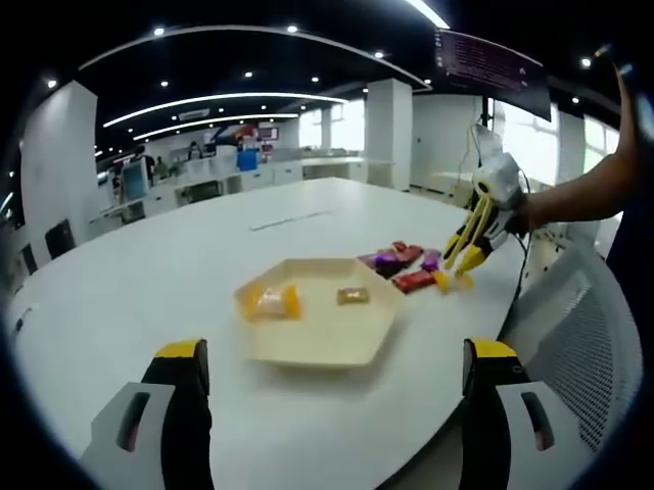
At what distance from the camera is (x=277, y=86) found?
13.300ft

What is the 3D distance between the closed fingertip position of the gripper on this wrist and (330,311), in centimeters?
15.9

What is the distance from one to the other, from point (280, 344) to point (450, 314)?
23.2 centimetres

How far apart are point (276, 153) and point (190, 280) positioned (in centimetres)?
438.0

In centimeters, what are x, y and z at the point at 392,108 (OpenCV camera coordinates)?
(116.4, -280.2, 355.3)

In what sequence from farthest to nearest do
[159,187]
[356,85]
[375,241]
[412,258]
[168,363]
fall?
[356,85]
[159,187]
[375,241]
[412,258]
[168,363]

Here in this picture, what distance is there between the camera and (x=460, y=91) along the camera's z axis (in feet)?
10.38

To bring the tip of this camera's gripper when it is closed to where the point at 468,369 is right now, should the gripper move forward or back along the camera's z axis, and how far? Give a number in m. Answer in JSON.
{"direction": "back", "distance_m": 0.049}

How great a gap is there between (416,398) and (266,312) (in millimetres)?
207

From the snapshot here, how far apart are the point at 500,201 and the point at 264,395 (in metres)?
0.40

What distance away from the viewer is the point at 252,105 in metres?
5.08

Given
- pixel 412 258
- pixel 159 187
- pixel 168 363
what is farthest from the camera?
pixel 159 187

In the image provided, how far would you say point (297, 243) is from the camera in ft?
1.59

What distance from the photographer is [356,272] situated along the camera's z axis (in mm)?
341

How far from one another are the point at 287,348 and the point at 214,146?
6665 mm

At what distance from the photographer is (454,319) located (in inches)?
10.22

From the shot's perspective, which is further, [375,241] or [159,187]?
[159,187]

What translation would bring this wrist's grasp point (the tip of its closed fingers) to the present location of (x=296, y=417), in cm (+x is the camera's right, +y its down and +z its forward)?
(-3.2, 10.3, 2.7)

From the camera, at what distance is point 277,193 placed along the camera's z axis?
3.257ft

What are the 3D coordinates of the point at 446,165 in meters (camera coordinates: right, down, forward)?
(2.502, -1.867, 4.144)

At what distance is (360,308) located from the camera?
11.26 inches

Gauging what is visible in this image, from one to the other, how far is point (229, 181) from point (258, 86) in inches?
128.58

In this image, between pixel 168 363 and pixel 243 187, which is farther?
pixel 243 187

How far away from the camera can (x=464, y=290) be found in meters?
0.32

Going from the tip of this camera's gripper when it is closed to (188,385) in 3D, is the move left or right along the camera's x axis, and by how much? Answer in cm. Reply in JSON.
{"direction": "left", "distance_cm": 5.3}

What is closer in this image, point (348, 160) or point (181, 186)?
point (181, 186)

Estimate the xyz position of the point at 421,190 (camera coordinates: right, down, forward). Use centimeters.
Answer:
(205.9, -138.9, 471.1)
